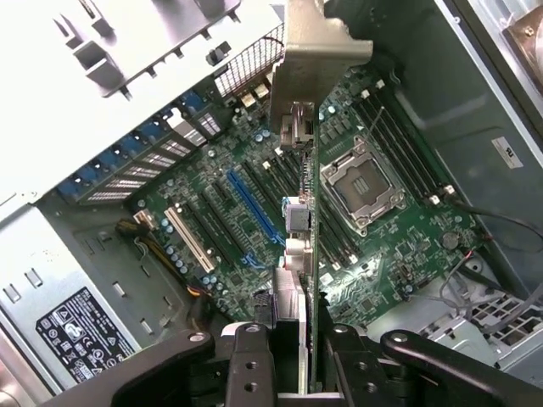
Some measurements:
If you stretched a string from point (x=258, y=25) straight to point (x=423, y=67), how long would it be?
a) 17 cm b) 33 cm c) 9 cm
Answer:
a) 17 cm
Estimate depth: point (x=216, y=64).
a) 24 cm b) 11 cm
Answer:
a) 24 cm
Of point (x=205, y=275) and point (x=71, y=220), is the latter farther from the camera?
a) No b) Yes
Answer:
a) No
What's the z-distance of point (x=258, y=25) from the camera?
a) 39 cm b) 65 cm c) 24 cm
Answer:
c) 24 cm
Along the optical axis, what's the offset from point (x=477, y=44) to point (x=99, y=36)?
a) 8 cm b) 15 cm
Answer:
b) 15 cm
What is the distance between the camera and point (x=423, y=67)?
a) 45 cm b) 31 cm
Answer:
b) 31 cm
